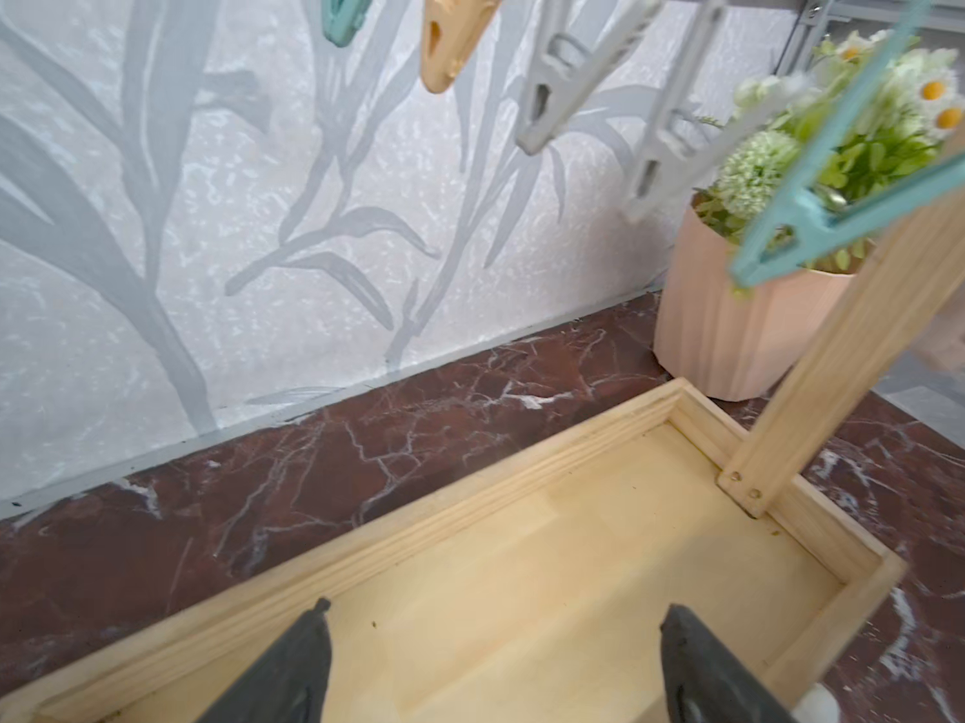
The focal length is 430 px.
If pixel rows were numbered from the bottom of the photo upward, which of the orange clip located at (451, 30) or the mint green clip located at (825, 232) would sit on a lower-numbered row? the mint green clip
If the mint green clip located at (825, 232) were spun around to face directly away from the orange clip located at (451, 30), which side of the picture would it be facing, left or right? right
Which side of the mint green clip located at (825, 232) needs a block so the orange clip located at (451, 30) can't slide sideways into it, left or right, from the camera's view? left
